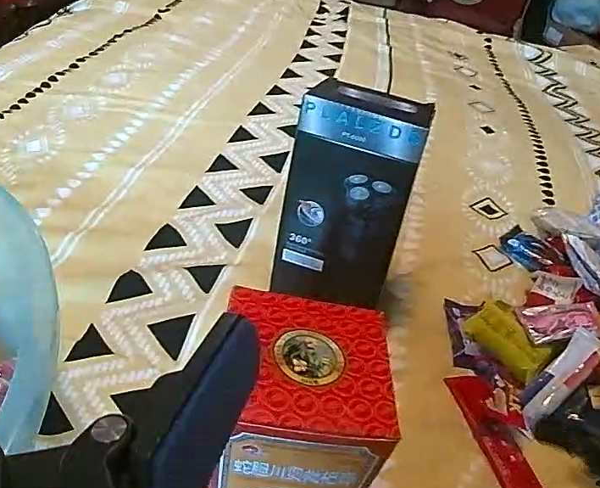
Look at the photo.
Q1. So how far away from us is pixel (x=175, y=165) in this picture, in metres? Format: JSON
A1. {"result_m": 0.592}

Q2. Tell which is farther away: pixel (x=364, y=327) or pixel (x=324, y=264). Format: JSON
A2. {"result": "pixel (x=324, y=264)"}

Q3. What's the range from the camera to pixel (x=202, y=39), in metres? Format: JSON
A3. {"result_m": 0.885}

Q4. what is distance of pixel (x=576, y=89) to the camera
[metres] Format: JSON
A4. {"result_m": 1.021}

Q5. Distance of pixel (x=77, y=324) from the lens, in metres? Format: JSON
A5. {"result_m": 0.402}

Q6. How far is pixel (x=215, y=184) from me, looking through this camera, in metres? Format: JSON
A6. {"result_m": 0.577}

